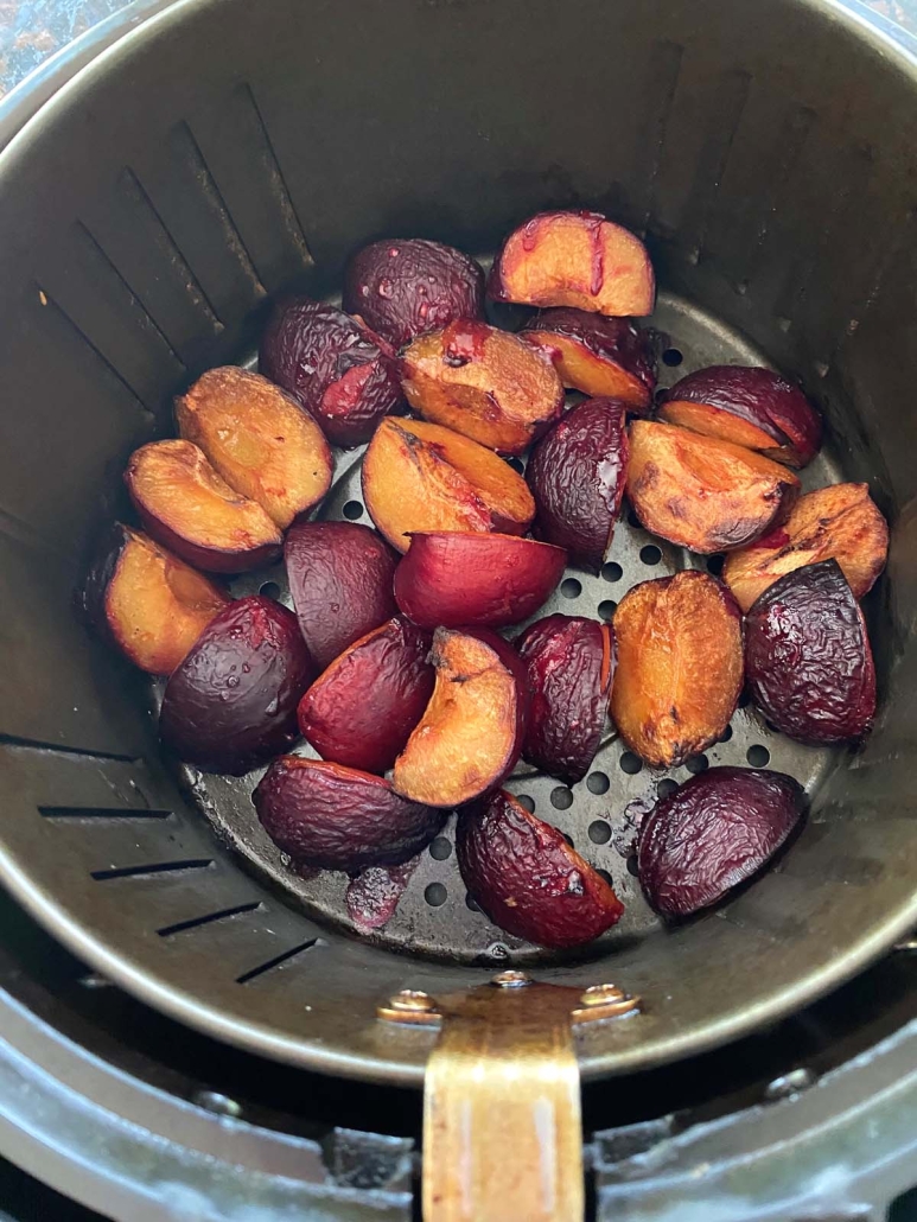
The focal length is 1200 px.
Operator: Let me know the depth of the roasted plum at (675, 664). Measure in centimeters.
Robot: About 29.6 centimeters.
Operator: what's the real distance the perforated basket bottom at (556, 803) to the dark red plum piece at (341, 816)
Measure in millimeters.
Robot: About 60 millimeters.
